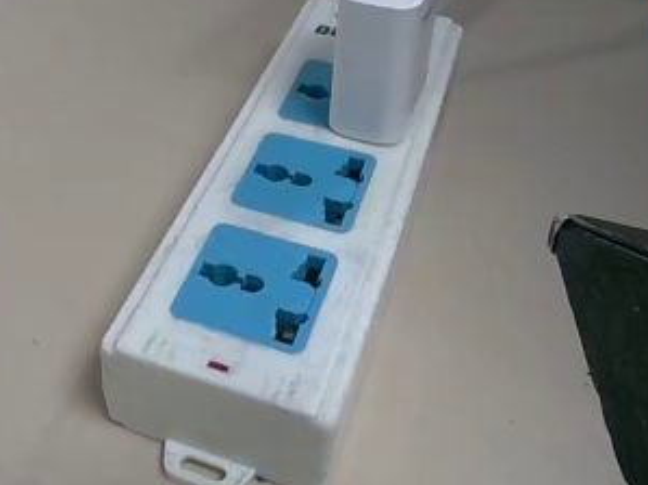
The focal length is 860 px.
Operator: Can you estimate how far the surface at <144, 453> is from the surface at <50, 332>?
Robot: roughly 4.5 centimetres
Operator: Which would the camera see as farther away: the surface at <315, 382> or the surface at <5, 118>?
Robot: the surface at <5, 118>
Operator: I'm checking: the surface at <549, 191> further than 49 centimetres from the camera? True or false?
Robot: false
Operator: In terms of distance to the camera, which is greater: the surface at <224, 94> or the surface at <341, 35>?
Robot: the surface at <224, 94>
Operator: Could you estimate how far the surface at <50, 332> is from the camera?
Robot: roughly 23.2 centimetres
